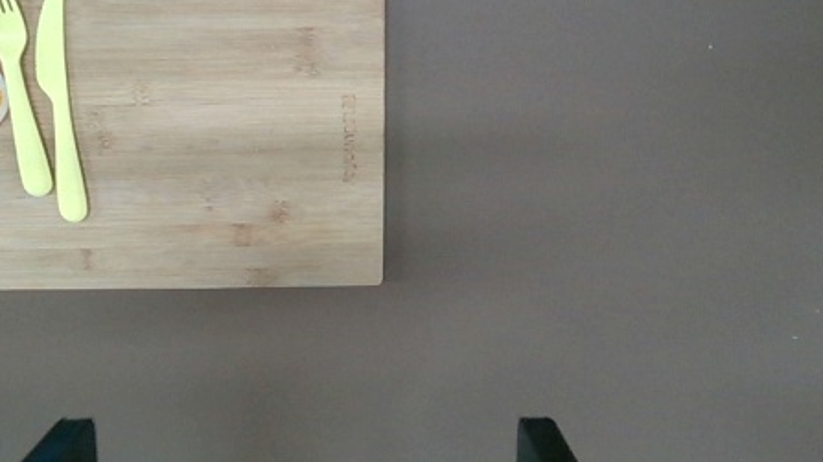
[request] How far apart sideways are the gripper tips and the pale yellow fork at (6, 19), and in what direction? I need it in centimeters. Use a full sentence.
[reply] The left-right offset of the pale yellow fork at (6, 19) with respect to the end effector is 23.6 cm left.
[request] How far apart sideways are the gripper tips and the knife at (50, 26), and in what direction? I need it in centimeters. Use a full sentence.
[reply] The left-right offset of the knife at (50, 26) with respect to the end effector is 20.7 cm left.
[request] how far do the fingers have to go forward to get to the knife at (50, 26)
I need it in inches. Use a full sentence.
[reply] Projected onto the approach axis, the distance from the fingertips to the knife at (50, 26) comes to 14.0 in.
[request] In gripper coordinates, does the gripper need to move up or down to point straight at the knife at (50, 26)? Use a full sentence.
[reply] To aim directly at the knife at (50, 26), the end effector must shift, in its own frame, up.
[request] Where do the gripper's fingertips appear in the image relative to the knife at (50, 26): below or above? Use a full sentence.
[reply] The gripper's fingertips appear below the knife at (50, 26) in the image.
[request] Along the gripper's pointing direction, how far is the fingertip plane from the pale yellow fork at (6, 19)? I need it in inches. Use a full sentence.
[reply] Ignoring sideways offset, the pale yellow fork at (6, 19) is ahead of the fingertips along the gripper's pointing direction by 13.8 in.
